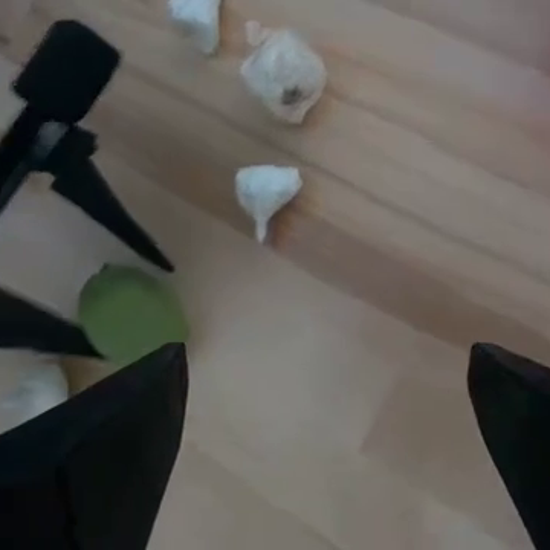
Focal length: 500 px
<question>offset fingertips→the garlic bulb at (x=268, y=184), gripper frame, all three axes
Round it. Spell it out.</question>
<answer>left by two centimetres, up by one centimetre, forward by fifteen centimetres</answer>
<question>Along the approach direction, how far must the gripper still advance to reach the green fruit? Round it. Spell it out.</question>
<answer>thirteen centimetres</answer>
<question>does the gripper's pointing line pass within 4 centimetres of the green fruit</question>
<answer>no</answer>
